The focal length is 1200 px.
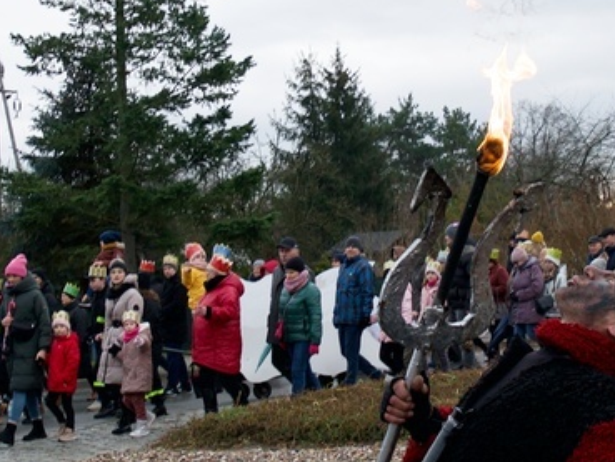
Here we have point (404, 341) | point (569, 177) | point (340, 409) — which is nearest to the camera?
point (404, 341)

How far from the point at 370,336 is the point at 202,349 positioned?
10.1ft

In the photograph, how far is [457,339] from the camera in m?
3.81

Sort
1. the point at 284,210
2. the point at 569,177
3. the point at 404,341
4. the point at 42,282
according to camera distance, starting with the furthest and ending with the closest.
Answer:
the point at 284,210 > the point at 569,177 > the point at 42,282 > the point at 404,341

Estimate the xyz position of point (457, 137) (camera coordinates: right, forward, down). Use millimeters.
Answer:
(5993, 47748, -3739)

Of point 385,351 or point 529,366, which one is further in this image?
point 385,351

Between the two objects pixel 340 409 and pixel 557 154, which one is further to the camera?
pixel 557 154

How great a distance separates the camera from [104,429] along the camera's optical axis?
1328 cm

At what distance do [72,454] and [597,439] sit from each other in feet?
31.2

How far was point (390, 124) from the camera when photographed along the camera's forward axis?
163ft

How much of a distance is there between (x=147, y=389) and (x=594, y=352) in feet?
32.7

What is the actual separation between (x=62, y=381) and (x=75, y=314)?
2626mm

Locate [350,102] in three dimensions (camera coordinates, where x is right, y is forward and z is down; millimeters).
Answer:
(1648, 45512, -4847)

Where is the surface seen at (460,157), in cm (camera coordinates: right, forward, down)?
(549, 4278, -264)

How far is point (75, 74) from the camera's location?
1200 inches

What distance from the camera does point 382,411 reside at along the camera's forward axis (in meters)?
3.51

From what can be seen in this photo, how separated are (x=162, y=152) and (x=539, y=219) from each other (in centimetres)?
935

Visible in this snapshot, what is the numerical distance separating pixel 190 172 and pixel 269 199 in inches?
354

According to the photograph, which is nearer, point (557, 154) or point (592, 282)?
point (592, 282)

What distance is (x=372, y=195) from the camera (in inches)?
1725

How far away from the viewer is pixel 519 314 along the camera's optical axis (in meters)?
14.7

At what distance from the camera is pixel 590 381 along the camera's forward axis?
109 inches

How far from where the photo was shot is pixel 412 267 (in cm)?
386
